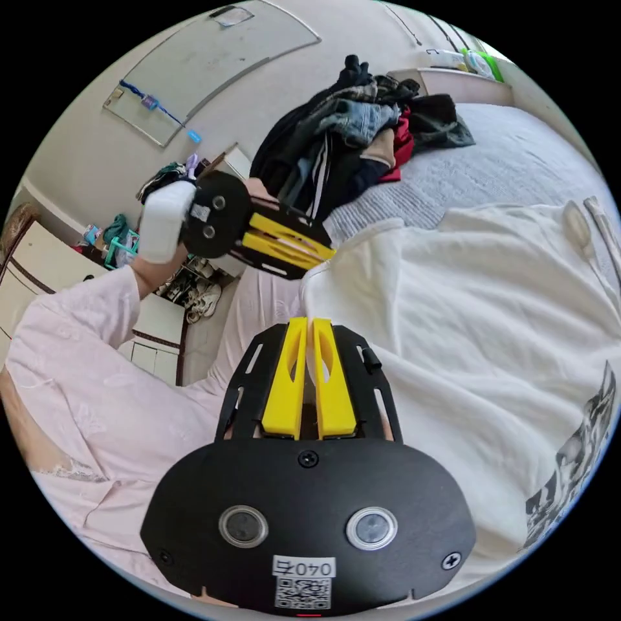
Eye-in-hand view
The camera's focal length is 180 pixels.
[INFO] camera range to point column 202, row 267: 1.240 m.
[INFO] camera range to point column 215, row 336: 1.177 m.
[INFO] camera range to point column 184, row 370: 1.250 m.
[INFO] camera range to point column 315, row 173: 0.258 m.
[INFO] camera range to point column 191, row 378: 1.171 m.
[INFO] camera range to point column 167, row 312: 1.281 m.
